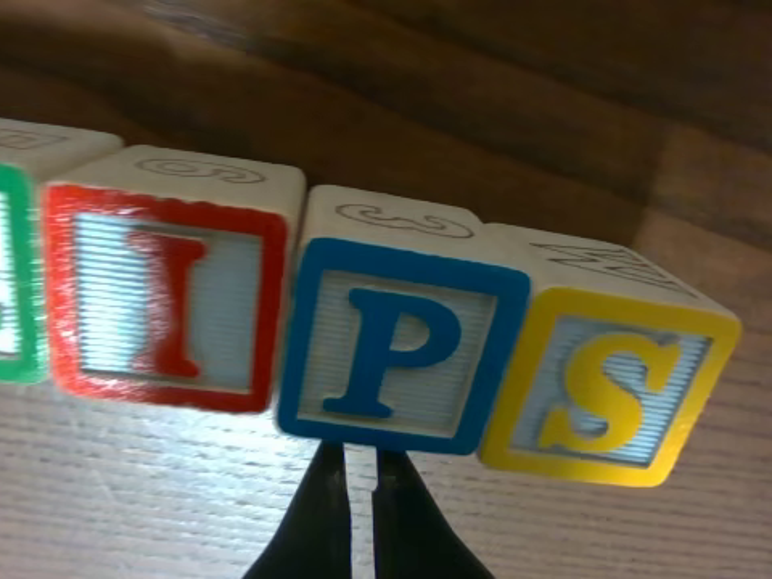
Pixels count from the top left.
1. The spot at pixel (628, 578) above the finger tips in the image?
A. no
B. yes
A.
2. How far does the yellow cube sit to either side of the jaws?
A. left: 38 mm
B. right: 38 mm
B.
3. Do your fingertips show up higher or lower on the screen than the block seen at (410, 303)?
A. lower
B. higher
A.
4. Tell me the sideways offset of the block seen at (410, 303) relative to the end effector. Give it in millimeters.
Right: 9 mm
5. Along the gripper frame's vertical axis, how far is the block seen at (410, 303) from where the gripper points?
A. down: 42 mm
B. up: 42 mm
B.
